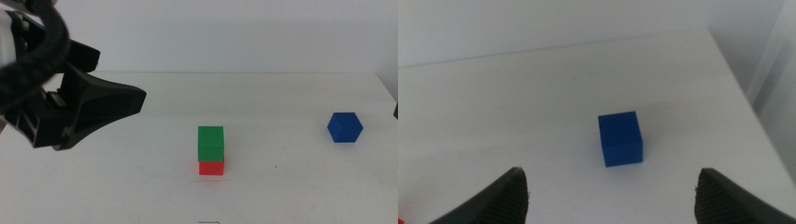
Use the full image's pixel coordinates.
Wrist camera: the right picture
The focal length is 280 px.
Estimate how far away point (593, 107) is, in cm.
44.7
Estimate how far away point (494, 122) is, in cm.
45.2
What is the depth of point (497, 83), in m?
0.514
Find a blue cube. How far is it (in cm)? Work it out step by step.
Location: (620, 138)
Opposite edges: (617, 113), (624, 164)
Size in the image = √((624 - 617)² + (164 - 113)²) = 51 px
Physical size ≈ 6.8 cm
Depth = focal length · physical size / size in the image = 280 · 6.8 / 51 = 37.3 cm
